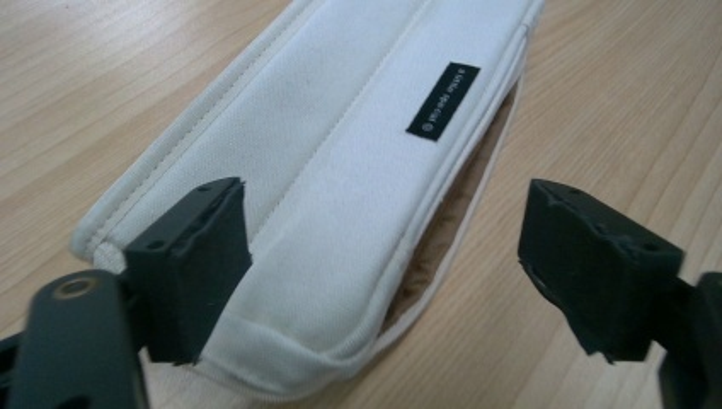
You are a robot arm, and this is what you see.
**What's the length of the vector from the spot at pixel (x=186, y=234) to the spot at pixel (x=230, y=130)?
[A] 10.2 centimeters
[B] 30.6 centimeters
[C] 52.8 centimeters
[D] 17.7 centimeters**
[A]

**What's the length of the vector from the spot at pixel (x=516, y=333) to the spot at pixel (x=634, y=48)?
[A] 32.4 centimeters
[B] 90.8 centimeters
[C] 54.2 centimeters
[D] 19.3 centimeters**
[D]

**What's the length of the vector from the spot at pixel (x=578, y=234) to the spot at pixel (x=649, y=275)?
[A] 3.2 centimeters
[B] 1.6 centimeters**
[B]

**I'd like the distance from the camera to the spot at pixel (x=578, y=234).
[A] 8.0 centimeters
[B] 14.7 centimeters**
[A]

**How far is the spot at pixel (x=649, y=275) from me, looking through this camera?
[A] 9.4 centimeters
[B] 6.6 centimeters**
[B]

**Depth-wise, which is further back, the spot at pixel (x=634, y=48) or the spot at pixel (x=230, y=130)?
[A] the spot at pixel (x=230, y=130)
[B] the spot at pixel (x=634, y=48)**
[B]

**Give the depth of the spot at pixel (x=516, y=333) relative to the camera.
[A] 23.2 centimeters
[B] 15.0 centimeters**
[B]

